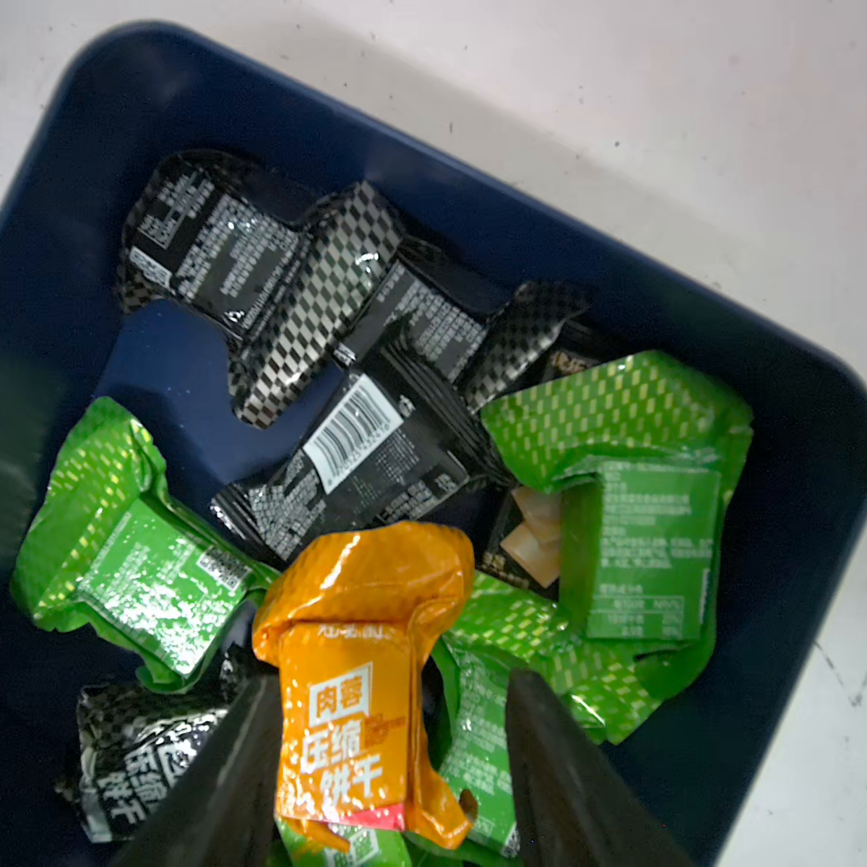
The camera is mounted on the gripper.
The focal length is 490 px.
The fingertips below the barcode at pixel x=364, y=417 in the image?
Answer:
Yes.
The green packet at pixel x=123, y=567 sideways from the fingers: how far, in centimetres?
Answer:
Around 7.6 cm left.
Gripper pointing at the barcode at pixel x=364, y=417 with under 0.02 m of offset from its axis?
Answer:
no
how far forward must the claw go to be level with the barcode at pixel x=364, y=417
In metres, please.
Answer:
About 0.044 m.
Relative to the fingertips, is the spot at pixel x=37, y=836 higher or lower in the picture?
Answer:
In the picture, the spot at pixel x=37, y=836 appears lower than the fingertips.
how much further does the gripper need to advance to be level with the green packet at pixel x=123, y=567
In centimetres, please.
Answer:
Still 4.4 cm.
